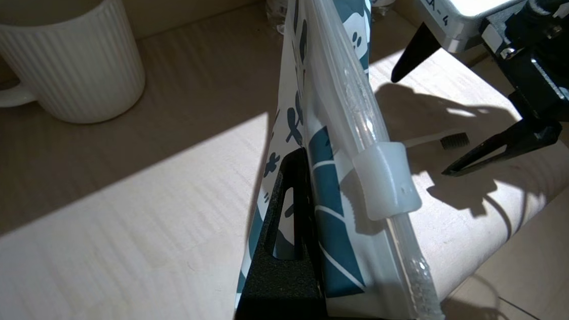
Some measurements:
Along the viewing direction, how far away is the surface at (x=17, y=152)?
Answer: Maybe 25 centimetres.
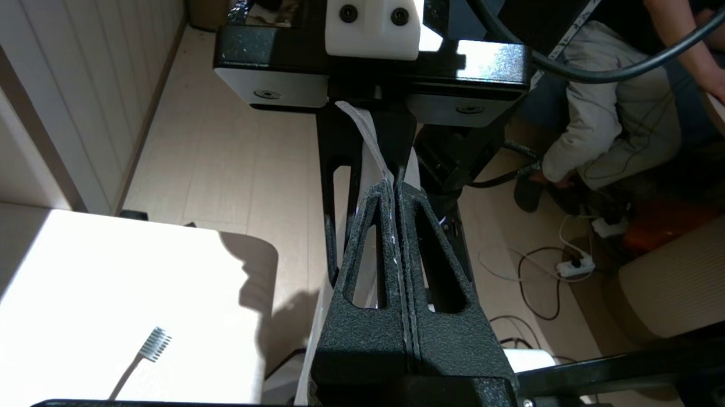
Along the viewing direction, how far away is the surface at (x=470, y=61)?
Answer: Maybe 15 centimetres.
